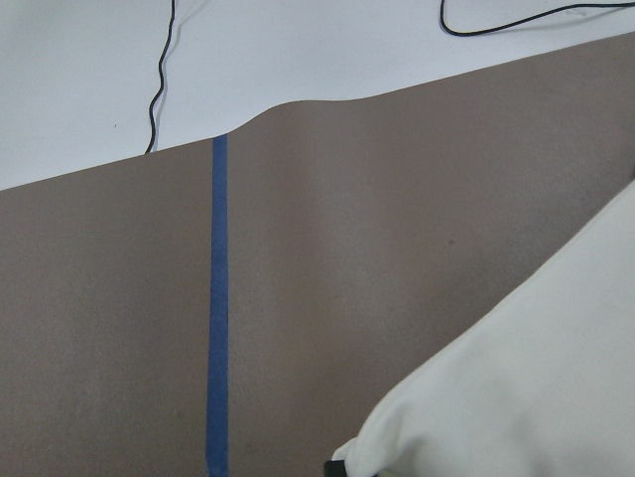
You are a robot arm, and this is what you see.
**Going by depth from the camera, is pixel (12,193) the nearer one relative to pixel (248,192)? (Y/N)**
N

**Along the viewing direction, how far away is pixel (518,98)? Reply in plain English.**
In this image, the depth of pixel (518,98) is roughly 26.9 cm.

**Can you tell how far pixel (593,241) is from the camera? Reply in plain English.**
The distance between the camera and pixel (593,241) comes out to 20.5 cm.

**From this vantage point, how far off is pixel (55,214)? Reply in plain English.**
From the lens, pixel (55,214) is about 30.3 cm away.

